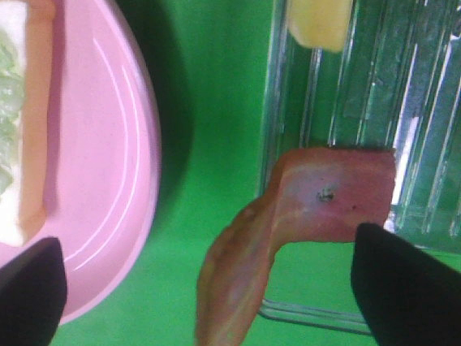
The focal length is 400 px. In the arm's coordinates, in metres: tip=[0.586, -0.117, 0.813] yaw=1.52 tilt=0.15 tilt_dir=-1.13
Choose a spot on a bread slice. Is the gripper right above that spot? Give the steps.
Bread slice: at (23, 16)
Spot straight below the gripper: (201, 259)
Offset right in the image ≈ -0.072 m
Offset up in the image ≈ 0.060 m
Image right, in the arm's axes = (cos(yaw), sin(yaw)) = (cos(1.52), sin(1.52)) = (0.051, 0.999)
Image up, in the arm's axes = (-sin(yaw), cos(yaw)) = (-0.999, 0.051)
Move = offset right × image right + offset up × image up = -0.072 × (0.051, 0.999) + 0.060 × (-0.999, 0.051) = (-0.064, -0.069) m
Target = tip + move = (0.586, -0.117) + (-0.064, -0.069) = (0.522, -0.186) m
Distance to move = √((-0.064)² + (-0.069)²) = 0.094 m
Lined up (within 0.02 m)? 0.094 ≥ 0.02, so no
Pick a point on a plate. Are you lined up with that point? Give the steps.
Plate: at (102, 176)
Spot straight below the gripper: (201, 259)
Offset right in the image ≈ -0.054 m
Offset up in the image ≈ -0.012 m, ignoring height (the point only appears above the landing spot because of the viewpoint)
Image right, in the arm's axes = (cos(yaw), sin(yaw)) = (cos(1.52), sin(1.52)) = (0.051, 0.999)
Image up, in the arm's axes = (-sin(yaw), cos(yaw)) = (-0.999, 0.051)
Move = offset right × image right + offset up × image up = -0.054 × (0.051, 0.999) + (-0.012) × (-0.999, 0.051) = (0.009, -0.055) m
Target = tip + move = (0.586, -0.117) + (0.009, -0.055) = (0.595, -0.172) m
Distance to move = √(0.009² + (-0.055)²) = 0.056 m
Lined up (within 0.02 m)? 0.056 ≥ 0.02, so no
